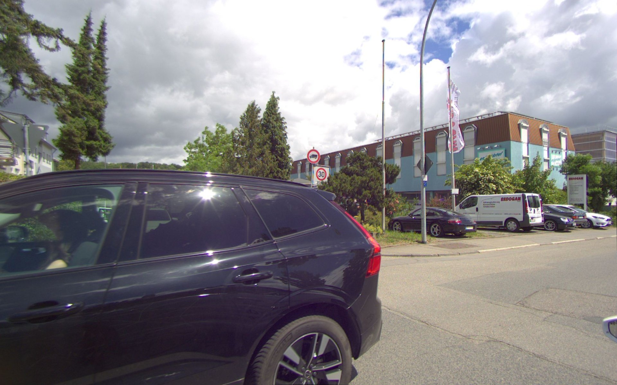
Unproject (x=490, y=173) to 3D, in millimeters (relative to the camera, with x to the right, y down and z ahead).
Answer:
(14095, -1622, 24801)

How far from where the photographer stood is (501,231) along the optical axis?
1584 centimetres

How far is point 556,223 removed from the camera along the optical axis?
17.1m

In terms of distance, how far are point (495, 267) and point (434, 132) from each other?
3730cm

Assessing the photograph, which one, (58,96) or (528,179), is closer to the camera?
(58,96)

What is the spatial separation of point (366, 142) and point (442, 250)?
147 ft

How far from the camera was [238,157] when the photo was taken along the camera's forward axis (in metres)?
30.5

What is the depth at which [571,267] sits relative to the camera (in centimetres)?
755

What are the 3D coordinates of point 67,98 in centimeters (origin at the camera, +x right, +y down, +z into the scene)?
(-929, -353, 1204)

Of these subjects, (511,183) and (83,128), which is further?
(511,183)

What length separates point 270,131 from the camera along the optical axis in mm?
31374

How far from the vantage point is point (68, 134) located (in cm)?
1682

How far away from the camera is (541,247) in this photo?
10.9 m

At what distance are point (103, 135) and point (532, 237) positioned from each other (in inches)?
891

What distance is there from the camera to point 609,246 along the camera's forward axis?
1121cm

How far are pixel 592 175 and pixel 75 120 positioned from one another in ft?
148

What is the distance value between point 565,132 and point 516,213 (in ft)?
115

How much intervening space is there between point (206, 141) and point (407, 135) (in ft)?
92.1

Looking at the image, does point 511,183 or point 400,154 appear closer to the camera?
point 511,183

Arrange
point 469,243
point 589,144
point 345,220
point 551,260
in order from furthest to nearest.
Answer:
point 589,144 > point 469,243 > point 551,260 > point 345,220

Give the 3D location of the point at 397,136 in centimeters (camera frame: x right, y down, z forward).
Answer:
(1291, -840, 4727)

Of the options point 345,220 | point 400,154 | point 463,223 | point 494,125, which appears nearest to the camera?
point 345,220

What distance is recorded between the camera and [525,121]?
3613 cm
